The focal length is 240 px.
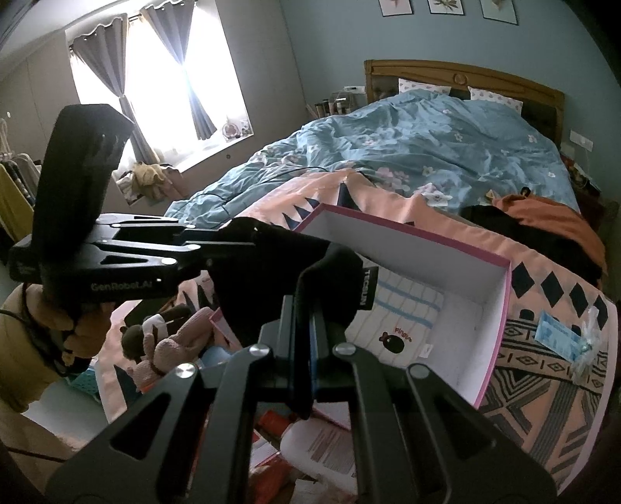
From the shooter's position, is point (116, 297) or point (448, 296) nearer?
point (116, 297)

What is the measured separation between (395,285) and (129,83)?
246.3 cm

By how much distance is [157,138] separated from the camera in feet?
5.93

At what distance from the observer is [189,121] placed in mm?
1942

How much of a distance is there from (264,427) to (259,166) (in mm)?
1023

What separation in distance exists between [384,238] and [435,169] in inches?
23.87

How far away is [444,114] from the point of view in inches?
41.33

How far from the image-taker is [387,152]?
0.82 meters

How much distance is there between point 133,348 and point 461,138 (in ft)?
4.51

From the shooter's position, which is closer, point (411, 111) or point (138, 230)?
point (138, 230)

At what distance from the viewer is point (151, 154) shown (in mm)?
1780

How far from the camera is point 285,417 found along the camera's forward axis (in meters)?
0.21

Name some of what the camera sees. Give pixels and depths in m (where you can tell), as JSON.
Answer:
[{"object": "pink plush toy", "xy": [163, 349], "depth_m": 0.268}, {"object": "white bottle", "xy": [330, 446], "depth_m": 0.170}, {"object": "box", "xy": [497, 318], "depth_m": 0.172}, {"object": "blue packet", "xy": [559, 337]}]

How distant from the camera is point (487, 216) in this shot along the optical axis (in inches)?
18.44

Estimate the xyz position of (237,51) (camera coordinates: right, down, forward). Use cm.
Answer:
(-60.3, -181.8, 165.7)

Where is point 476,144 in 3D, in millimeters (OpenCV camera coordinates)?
(844, -474, 847)

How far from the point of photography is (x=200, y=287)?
41.9 cm

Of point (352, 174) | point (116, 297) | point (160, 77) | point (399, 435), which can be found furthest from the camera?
point (160, 77)
